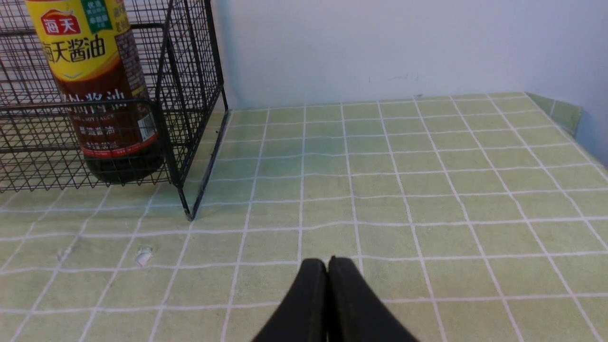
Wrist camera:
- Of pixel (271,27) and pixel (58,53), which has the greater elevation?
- Pixel (58,53)
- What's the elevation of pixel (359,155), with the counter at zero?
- 0.0 inches
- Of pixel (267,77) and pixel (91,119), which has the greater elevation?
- Pixel (91,119)
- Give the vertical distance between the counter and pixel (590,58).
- 1.6 inches
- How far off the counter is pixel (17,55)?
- 3.5 inches
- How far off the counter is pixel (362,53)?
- 2.5 inches
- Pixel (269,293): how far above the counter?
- 0.0 inches
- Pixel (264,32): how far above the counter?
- 3.9 inches
